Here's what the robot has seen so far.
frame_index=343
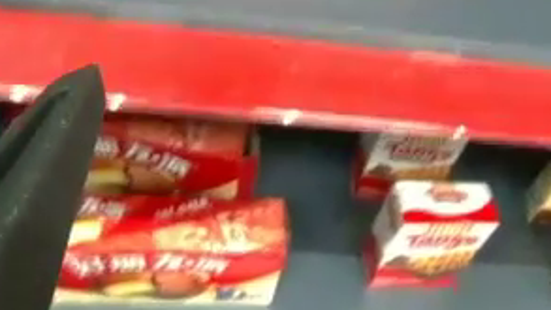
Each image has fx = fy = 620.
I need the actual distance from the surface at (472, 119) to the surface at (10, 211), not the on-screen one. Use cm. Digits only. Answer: 28.1
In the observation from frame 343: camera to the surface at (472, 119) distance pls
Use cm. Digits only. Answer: 32.7
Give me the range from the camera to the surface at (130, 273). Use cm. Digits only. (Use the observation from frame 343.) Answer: 58.7
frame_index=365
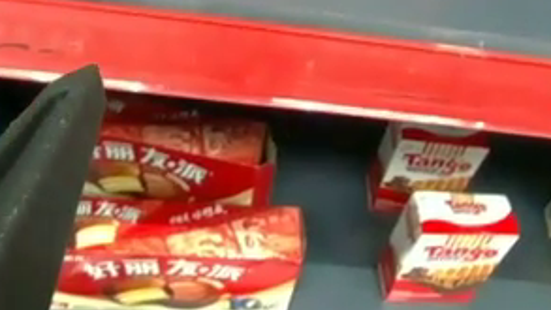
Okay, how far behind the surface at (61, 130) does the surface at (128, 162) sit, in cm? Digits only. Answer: 52.5
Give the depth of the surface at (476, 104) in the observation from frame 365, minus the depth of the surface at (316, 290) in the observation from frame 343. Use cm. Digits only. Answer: -35.1
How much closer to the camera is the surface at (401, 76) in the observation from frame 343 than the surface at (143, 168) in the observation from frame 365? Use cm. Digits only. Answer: 32.3
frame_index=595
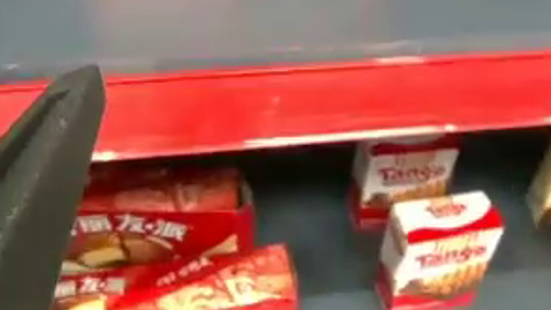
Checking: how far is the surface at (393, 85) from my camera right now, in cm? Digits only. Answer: 31.4
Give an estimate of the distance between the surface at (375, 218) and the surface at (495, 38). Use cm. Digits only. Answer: 42.6
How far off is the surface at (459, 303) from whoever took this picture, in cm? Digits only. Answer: 66.8
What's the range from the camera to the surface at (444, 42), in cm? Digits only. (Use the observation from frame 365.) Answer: 29.9
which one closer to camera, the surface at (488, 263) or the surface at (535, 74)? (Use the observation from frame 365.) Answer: surface at (535, 74)
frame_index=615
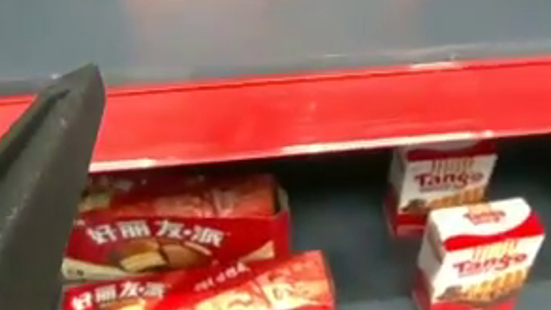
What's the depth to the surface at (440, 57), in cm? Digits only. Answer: 30.5
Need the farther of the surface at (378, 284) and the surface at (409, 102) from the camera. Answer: surface at (378, 284)
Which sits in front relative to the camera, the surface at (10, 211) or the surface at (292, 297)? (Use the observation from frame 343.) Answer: surface at (10, 211)
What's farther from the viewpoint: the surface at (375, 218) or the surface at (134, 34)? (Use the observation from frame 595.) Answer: surface at (375, 218)
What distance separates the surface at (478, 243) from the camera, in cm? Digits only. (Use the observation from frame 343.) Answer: 61.8
